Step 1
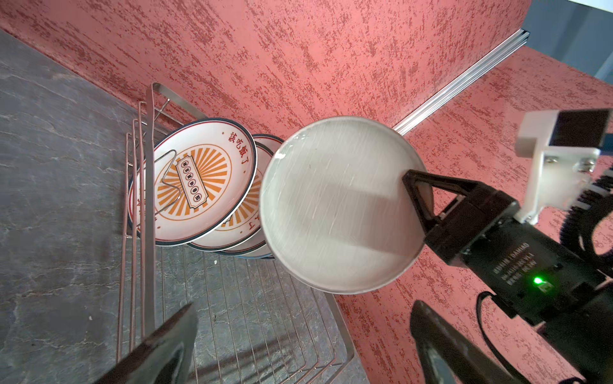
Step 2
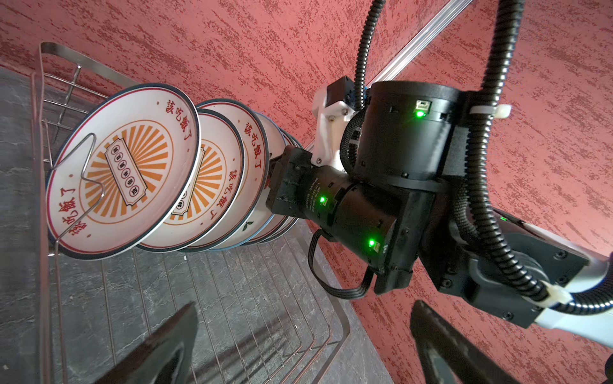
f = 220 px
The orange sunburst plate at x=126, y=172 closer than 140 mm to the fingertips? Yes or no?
no
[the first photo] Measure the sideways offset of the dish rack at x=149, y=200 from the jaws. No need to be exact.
Approximately 139 mm to the left.
